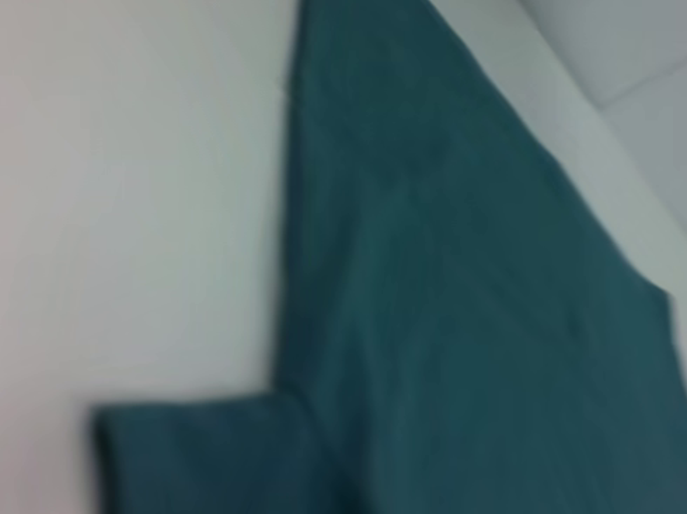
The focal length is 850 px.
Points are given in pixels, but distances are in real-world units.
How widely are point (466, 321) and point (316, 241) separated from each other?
4.88 inches

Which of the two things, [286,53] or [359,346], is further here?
[286,53]

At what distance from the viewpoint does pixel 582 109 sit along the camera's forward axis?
94.3 cm

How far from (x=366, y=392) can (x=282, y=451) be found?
0.056m

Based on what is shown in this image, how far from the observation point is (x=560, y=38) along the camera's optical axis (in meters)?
0.945

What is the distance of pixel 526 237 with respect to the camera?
1.927 ft

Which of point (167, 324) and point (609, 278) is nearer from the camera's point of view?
point (167, 324)

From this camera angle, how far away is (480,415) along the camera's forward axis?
1.329 feet

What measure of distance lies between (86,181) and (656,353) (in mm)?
594

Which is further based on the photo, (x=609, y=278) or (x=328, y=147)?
(x=609, y=278)

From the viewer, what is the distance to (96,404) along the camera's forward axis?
0.227 m

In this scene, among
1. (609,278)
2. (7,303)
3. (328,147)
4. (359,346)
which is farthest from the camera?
(609,278)

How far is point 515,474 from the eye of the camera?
1.336 ft

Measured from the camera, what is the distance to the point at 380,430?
1.038 ft

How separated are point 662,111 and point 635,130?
0.037m

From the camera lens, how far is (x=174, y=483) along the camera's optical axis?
233 millimetres

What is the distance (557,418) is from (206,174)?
27.0 centimetres

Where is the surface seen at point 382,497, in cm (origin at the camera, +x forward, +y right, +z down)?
(29.5, 1.3, 8.2)

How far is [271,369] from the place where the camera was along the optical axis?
0.294 metres

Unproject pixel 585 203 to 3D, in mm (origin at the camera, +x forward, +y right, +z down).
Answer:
(762, 216, -48)

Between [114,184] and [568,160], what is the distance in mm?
599

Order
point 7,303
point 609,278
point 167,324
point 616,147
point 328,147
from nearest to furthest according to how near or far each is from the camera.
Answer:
point 7,303 → point 167,324 → point 328,147 → point 609,278 → point 616,147

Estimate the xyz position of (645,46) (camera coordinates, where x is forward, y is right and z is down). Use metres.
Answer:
(0.951, 0.336, -0.235)
